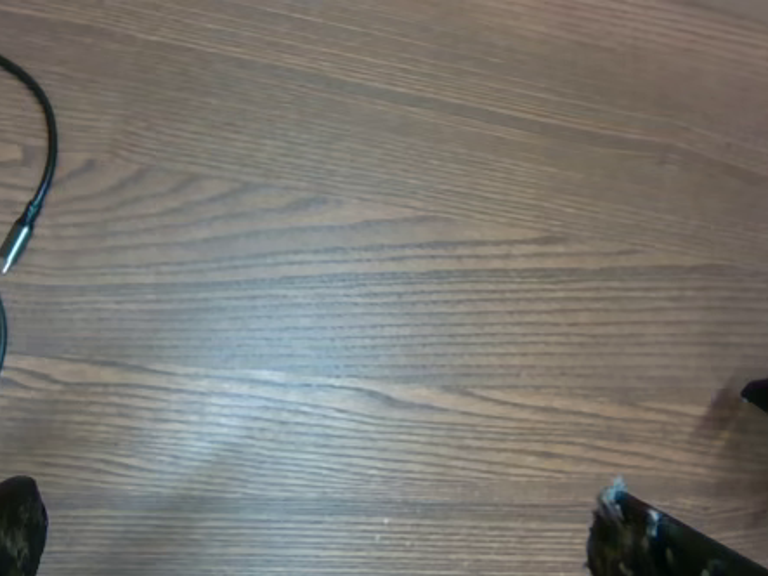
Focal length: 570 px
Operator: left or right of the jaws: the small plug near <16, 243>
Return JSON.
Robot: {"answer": "left"}
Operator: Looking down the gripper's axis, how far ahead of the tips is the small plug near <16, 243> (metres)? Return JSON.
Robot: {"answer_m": 0.226}
